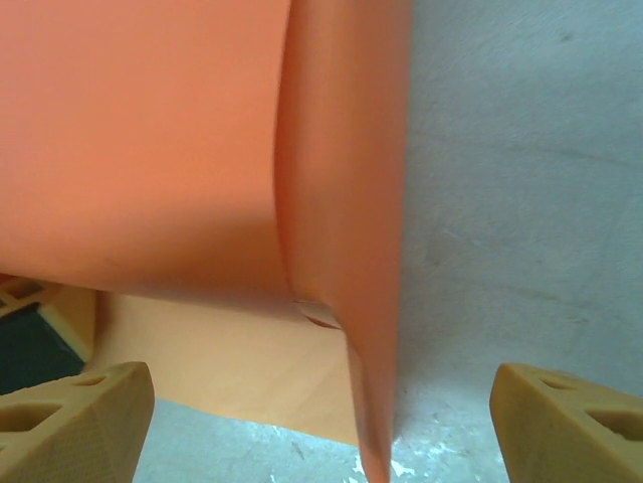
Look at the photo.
Input: Point to the paler sheet. Not visible? Then just say "n/a".
Output: (221,362)
